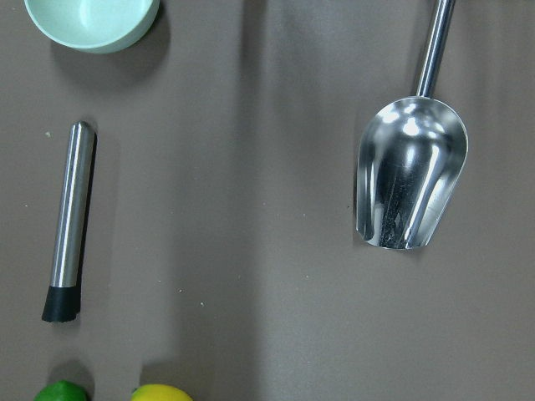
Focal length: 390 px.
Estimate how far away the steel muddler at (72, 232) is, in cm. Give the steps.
Physical size ~ 20.4 cm
Edges: (59, 322), (89, 125)
Apparent size = sqrt((89 - 59)**2 + (322 - 125)**2) = 199 px
Depth = focal length * physical size / apparent size = 390 * 20.4 / 199 = 40.0 cm
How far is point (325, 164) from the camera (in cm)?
39.8
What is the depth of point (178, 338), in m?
0.403
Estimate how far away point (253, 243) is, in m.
0.401
